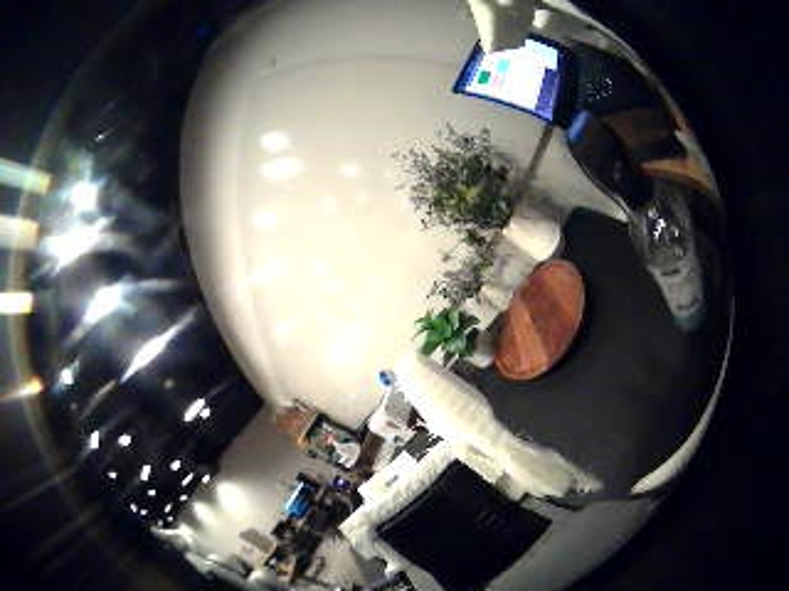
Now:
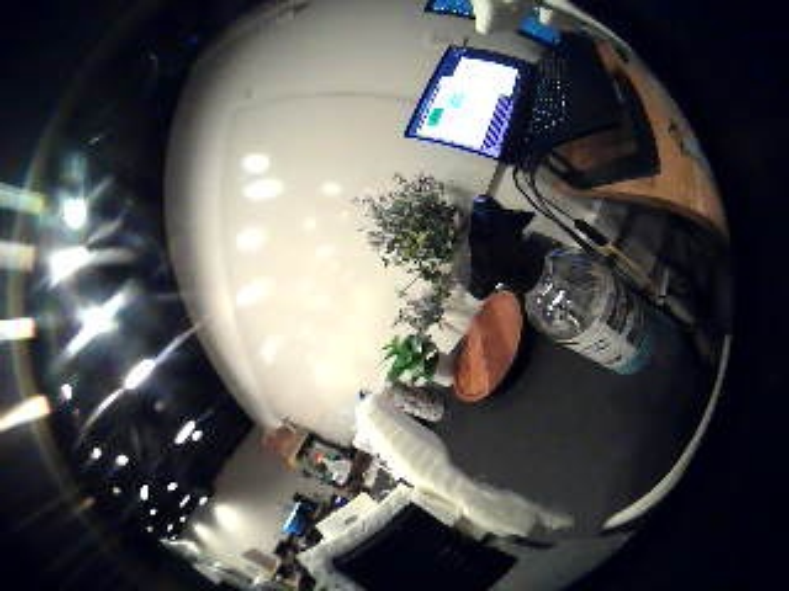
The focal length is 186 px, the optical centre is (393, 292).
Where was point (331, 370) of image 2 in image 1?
[350, 349]
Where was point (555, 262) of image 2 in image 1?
moved
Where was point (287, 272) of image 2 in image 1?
[308, 243]
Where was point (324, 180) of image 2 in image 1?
[354, 143]
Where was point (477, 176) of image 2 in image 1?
[523, 142]
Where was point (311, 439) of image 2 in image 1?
[321, 420]
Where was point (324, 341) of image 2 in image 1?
[344, 317]
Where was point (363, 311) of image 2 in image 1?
[390, 285]
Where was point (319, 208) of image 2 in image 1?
[347, 172]
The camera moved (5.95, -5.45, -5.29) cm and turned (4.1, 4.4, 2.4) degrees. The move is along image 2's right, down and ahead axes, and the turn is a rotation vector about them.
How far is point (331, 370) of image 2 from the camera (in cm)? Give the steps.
Match in image 1: (350, 349)
Lens distortion: small
With the camera's turn undone = (350, 349) rotated by (-4.1, -4.4, -2.4) degrees = (336, 367)
Shift in x = 336 - 331 = 5 px, too small to triangulate
Depth by eye ≈ 106.6 cm
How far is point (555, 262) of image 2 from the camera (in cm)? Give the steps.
Match in image 1: it moved, so can't triangulate
Depth by eye ≈ 9.3 cm
